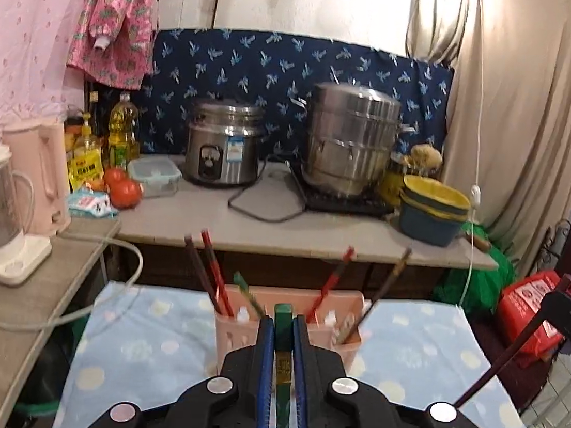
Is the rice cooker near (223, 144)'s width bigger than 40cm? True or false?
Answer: false
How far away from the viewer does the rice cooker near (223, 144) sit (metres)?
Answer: approx. 0.882m
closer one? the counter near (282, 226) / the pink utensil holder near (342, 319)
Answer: the pink utensil holder
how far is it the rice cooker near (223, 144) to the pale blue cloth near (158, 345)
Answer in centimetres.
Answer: approx. 61.7cm
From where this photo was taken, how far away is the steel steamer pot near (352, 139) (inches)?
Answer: approx. 32.2in
